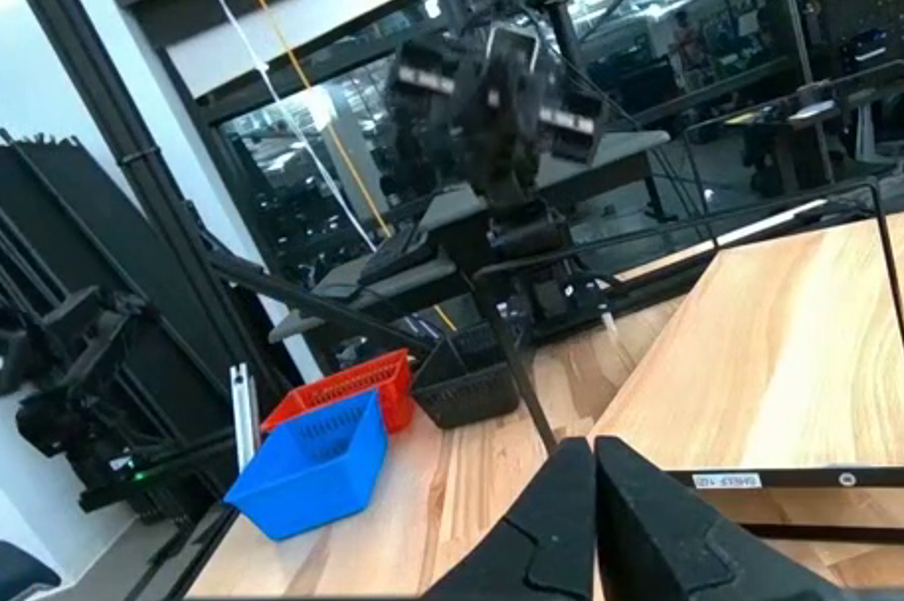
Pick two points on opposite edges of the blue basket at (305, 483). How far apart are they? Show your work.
Real size: about 14.8 cm
Edges: (226, 501), (386, 442)
Size in the image = sqrt((386 - 226)^2 + (501 - 442)^2) = 171 px
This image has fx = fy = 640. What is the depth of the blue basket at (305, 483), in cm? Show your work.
Distance from the camera = focal length * real size / size in the image = 640 * 14.8 / 171 = 55.4 cm
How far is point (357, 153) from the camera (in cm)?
346.5
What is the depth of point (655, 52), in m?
3.197
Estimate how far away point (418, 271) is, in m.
1.218
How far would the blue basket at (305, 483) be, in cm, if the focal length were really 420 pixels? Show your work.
Distance from the camera = focal length * real size / size in the image = 420 * 14.8 / 171 = 36.4 cm
